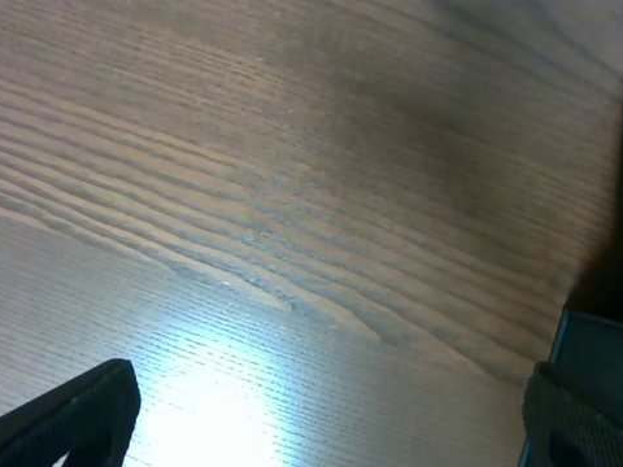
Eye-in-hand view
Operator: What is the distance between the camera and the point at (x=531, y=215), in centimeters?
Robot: Maybe 26.6 centimeters.
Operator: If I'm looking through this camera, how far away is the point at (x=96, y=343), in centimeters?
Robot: 26.7 centimeters.
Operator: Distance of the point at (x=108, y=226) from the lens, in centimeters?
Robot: The camera is 26.8 centimeters from the point at (x=108, y=226).
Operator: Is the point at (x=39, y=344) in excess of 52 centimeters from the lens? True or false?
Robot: false
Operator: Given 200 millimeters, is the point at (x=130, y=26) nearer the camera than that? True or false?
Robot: false
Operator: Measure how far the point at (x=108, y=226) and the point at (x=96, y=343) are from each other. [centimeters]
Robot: Around 7.3 centimeters.
